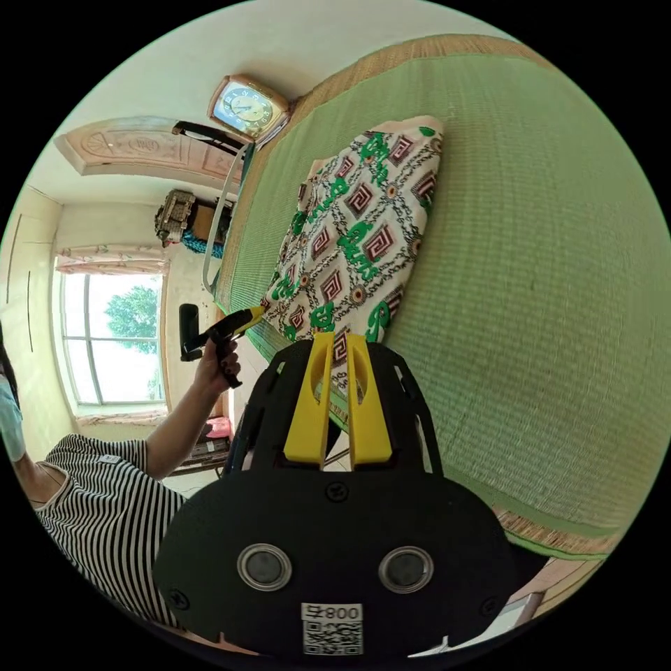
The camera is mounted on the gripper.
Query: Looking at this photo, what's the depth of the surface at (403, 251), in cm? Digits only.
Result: 17.9
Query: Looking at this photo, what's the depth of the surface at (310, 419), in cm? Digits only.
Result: 7.0
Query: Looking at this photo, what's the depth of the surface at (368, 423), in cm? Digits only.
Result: 6.9
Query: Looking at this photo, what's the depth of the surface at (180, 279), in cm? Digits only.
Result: 210.5
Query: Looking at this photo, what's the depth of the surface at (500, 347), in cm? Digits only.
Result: 12.2
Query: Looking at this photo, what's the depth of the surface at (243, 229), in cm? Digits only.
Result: 61.9
